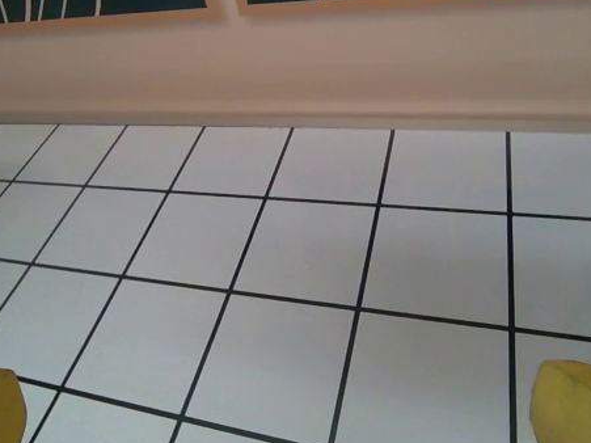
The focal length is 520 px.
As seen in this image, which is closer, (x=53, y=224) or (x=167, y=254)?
(x=167, y=254)

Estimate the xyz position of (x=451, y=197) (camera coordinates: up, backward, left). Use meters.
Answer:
(0.020, -0.428, -0.126)

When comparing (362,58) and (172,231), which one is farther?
(362,58)

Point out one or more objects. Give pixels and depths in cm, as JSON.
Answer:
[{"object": "back wall", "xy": [368, 67], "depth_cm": 50.2}]

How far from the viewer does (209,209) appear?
1.532 feet

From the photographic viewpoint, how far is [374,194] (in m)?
0.443

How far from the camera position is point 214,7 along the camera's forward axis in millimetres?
492

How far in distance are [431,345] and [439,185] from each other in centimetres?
14.7

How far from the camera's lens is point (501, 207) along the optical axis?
1.352 ft

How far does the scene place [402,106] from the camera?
0.522 metres

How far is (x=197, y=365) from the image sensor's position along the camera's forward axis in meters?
0.365

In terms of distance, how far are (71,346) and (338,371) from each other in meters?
0.207

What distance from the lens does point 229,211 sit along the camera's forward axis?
0.460 metres

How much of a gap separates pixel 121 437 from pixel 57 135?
39.3 centimetres

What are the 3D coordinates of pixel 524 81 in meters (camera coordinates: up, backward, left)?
(0.127, -0.476, -0.207)

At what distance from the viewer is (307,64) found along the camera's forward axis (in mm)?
516

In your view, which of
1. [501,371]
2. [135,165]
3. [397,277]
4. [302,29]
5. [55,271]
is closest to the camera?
[501,371]

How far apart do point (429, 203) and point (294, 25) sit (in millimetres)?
213
